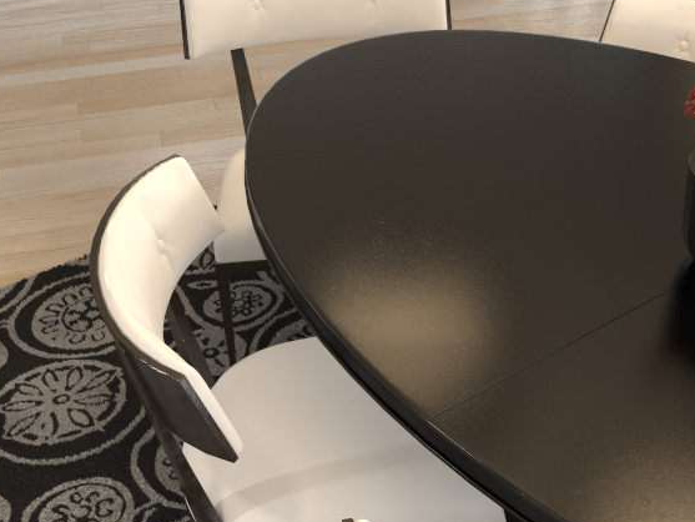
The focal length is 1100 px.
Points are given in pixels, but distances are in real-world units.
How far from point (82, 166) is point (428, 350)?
7.64 ft

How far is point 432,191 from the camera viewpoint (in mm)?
1922

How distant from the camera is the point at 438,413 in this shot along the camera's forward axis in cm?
145

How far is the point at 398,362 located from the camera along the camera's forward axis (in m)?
1.54

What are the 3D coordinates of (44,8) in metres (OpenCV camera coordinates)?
(-1.21, -1.00, 4.74)

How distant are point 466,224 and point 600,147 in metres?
0.36

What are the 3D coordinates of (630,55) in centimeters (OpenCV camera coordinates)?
(59, -42, 235)

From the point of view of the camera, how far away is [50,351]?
283cm

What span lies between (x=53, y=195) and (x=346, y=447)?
1.93 metres

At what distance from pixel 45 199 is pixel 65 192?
2.5 inches

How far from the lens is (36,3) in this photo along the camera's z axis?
479 cm

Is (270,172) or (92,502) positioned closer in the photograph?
(270,172)

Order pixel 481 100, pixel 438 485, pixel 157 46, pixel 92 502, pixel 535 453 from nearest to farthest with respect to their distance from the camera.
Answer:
pixel 535 453
pixel 438 485
pixel 481 100
pixel 92 502
pixel 157 46

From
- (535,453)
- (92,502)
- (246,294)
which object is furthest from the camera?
(246,294)

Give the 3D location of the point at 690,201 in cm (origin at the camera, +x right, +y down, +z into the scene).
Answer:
(51, -9, 163)

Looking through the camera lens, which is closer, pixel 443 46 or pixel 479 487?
pixel 479 487

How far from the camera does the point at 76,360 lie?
2.79m

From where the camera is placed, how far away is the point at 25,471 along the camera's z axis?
246 centimetres

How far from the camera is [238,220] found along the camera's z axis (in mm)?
2518

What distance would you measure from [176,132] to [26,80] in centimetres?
72

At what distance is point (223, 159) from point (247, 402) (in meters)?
1.76

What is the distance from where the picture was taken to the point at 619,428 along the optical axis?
4.61 ft

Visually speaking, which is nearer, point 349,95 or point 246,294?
point 349,95
